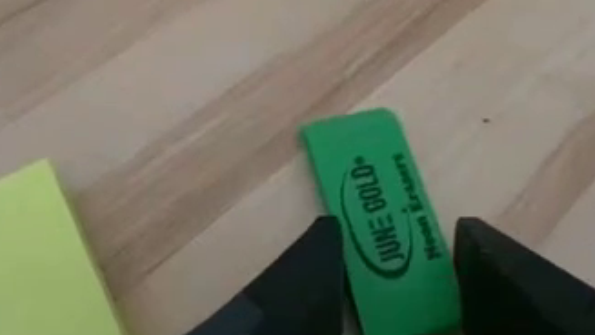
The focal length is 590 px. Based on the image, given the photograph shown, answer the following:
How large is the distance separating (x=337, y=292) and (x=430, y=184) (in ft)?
0.125

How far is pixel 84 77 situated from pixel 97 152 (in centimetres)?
1.9

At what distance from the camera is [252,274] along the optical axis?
4.26 inches

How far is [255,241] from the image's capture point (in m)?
0.111

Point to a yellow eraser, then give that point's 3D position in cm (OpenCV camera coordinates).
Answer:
(33, 263), at (-4.4, 1.6, 10.3)

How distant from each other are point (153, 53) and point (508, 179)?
8.1 centimetres

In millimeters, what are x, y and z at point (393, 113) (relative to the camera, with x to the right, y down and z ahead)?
(21, -11, 124)

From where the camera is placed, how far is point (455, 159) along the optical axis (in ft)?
0.390

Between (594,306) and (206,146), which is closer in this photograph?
(594,306)

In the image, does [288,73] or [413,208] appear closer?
[413,208]

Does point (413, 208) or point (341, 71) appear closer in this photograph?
point (413, 208)

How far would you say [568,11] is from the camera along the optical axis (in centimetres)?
13.8

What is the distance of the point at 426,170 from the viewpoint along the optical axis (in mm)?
118

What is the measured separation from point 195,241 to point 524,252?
0.058 m

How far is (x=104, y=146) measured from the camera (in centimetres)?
12.1

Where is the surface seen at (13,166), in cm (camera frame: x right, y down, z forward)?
(-5.5, 0.0, 11.9)

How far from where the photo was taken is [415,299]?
10.0cm

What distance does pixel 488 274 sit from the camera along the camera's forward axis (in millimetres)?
85

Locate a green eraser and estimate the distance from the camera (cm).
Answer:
[381,228], 10.6 cm
